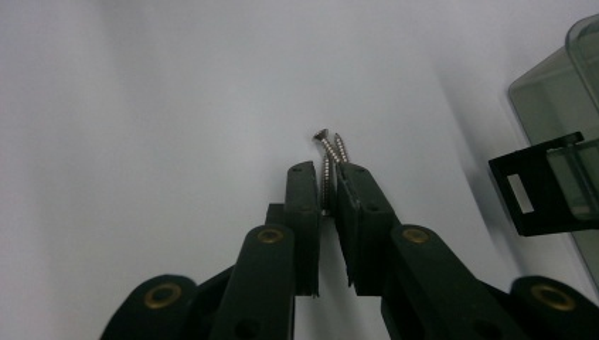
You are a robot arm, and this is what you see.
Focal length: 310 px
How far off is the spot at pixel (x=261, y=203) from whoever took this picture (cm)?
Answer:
11.5 centimeters from the camera.
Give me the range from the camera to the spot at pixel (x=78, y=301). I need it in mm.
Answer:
About 113 millimeters from the camera.
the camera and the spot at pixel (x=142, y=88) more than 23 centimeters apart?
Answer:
no
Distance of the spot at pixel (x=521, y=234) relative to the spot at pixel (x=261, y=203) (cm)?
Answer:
roughly 8.8 centimeters
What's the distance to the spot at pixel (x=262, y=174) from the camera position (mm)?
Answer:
About 116 millimeters from the camera.
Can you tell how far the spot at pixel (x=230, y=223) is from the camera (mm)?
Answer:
Its depth is about 114 millimeters.
